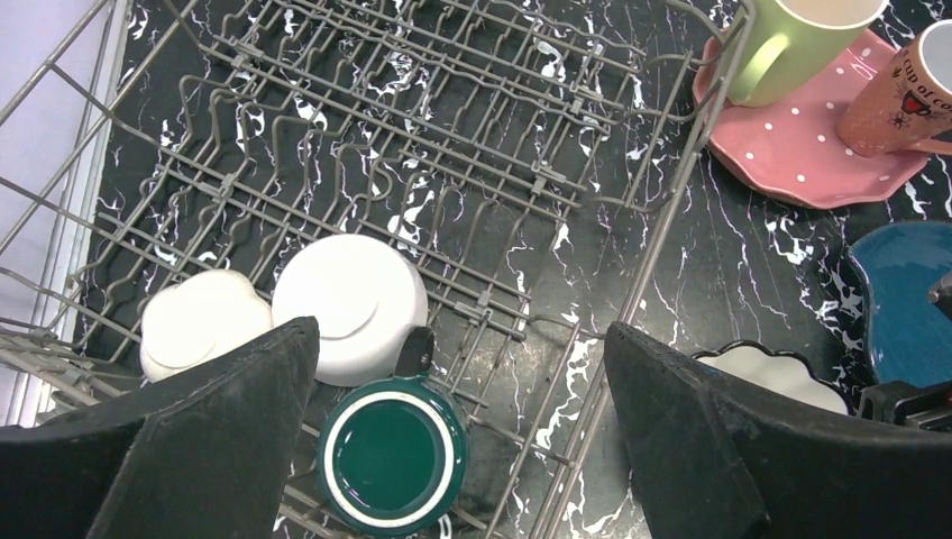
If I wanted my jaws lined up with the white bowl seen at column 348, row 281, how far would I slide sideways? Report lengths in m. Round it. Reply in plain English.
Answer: The side-to-side move that centers the gripper on the white bowl seen at column 348, row 281 is 0.07 m to the left.
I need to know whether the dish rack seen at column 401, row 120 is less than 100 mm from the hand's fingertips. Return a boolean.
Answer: False
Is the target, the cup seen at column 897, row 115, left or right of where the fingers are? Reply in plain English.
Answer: Aligning the TCP with the cup seen at column 897, row 115 requires a shift to the right.
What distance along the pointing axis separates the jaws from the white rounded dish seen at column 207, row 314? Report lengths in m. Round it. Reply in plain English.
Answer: The forward distance from the fingertips along the gripper's axis to the white rounded dish seen at column 207, row 314 is 0.10 m.
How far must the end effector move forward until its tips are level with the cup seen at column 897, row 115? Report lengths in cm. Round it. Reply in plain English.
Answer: Only counting the approach direction, the cup seen at column 897, row 115 is forward of the fingertip plane by 23 cm.
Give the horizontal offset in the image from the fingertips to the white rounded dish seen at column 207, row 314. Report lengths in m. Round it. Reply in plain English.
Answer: The lateral offset of the white rounded dish seen at column 207, row 314 from the gripper fingertips is 0.17 m to the left.
